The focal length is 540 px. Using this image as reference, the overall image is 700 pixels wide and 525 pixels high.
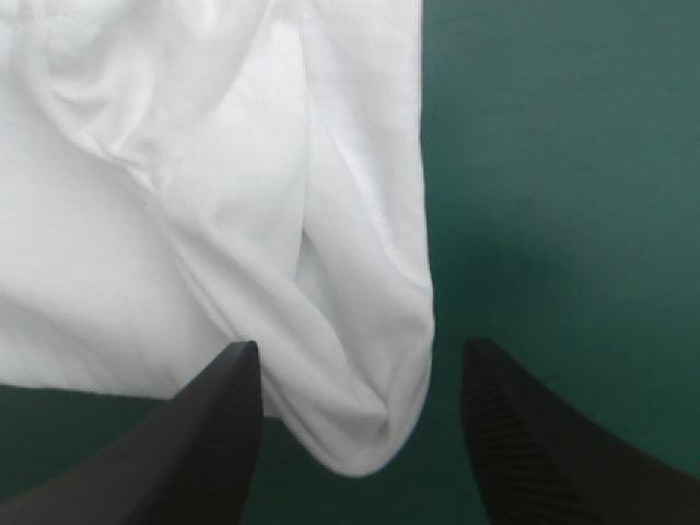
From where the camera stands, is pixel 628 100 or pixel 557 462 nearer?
pixel 557 462

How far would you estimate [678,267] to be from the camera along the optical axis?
145 millimetres

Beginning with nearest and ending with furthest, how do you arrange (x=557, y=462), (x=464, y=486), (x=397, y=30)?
(x=557, y=462)
(x=397, y=30)
(x=464, y=486)

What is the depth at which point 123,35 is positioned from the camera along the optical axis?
13.9cm

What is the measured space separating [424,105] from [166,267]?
0.081m

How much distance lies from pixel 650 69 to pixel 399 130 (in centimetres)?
6.4

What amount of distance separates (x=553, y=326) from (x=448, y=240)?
0.125ft

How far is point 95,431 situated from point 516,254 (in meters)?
0.138

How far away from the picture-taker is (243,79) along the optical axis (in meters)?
0.138

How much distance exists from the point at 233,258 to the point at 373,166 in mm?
43

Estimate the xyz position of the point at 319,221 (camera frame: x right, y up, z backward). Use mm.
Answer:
(-7, 4, -139)

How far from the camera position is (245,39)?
0.137m

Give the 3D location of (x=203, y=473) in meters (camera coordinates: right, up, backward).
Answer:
(-0.022, -0.036, -0.084)

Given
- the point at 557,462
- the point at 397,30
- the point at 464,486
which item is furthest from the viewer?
the point at 464,486

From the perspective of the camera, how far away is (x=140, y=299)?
146 mm

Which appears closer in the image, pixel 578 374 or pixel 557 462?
pixel 557 462

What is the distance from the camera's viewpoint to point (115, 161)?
0.461 feet

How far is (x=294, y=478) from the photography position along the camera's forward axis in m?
0.167

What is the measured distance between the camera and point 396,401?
0.141m

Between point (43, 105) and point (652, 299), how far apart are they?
0.555 ft

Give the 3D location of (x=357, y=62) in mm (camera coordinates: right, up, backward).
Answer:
(2, 44, -136)

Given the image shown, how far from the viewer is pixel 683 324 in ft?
0.486

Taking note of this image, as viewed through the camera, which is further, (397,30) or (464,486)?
(464,486)
